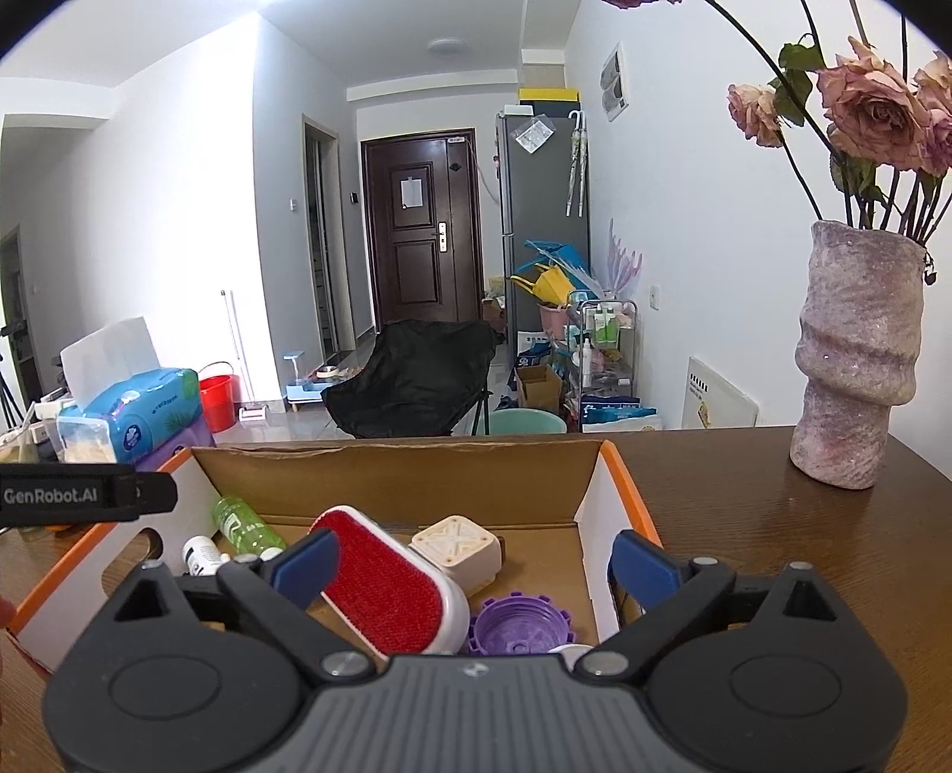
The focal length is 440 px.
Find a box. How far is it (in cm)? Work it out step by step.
Location: (540, 385)
Edge pixels: (517, 389), (561, 389)
Apparent size = 561 − 517 = 44 px
Actual size ≈ 21.3 cm
Depth = focal length × actual size / apparent size = 440 × 21.3 / 44 = 213.0 cm
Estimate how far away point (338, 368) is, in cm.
317.9
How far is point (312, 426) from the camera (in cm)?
243.7
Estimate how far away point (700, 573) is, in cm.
8.2
